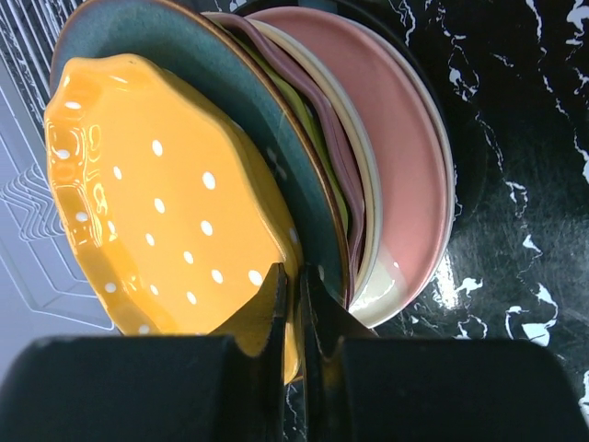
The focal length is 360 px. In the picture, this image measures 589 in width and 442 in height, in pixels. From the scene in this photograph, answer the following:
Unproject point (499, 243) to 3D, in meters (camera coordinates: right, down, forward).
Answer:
(0.122, 0.011, 0.217)

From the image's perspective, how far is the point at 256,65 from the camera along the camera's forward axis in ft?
0.39

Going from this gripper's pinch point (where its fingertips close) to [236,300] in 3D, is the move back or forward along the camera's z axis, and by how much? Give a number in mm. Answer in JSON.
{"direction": "forward", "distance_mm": 32}

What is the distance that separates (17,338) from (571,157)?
0.81 m

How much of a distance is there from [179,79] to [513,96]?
0.17 meters

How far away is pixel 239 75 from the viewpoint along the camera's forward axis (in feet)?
0.40

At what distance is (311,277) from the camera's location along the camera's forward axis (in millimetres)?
124

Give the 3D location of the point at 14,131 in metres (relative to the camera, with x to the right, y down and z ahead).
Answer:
(-0.505, -0.167, 0.634)

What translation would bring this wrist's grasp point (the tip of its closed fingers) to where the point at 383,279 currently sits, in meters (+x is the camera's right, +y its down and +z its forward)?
(0.052, 0.013, 0.065)

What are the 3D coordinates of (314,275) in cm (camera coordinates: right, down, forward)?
(0.6, 1.8, 12.6)

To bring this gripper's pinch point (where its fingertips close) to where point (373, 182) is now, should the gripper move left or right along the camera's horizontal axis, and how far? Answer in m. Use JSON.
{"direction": "right", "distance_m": 0.036}

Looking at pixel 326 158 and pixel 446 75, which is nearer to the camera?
pixel 326 158

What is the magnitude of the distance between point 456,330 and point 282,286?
190 mm

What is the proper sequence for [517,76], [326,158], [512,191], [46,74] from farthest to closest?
1. [46,74]
2. [512,191]
3. [517,76]
4. [326,158]

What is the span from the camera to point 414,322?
0.903 ft

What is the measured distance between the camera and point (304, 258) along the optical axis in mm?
139

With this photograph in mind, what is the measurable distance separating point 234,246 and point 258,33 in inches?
3.43

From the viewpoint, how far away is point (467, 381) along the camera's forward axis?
3.1cm

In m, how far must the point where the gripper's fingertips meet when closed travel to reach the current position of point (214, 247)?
0.05

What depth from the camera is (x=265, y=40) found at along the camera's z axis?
0.13 meters

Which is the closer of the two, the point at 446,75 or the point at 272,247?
the point at 272,247

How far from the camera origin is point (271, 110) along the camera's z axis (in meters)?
0.12

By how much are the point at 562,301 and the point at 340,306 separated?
18.3 centimetres

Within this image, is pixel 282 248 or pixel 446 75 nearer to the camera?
pixel 282 248

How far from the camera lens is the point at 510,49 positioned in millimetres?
178

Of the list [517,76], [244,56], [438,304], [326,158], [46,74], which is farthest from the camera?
[46,74]

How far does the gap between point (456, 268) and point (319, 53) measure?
160mm
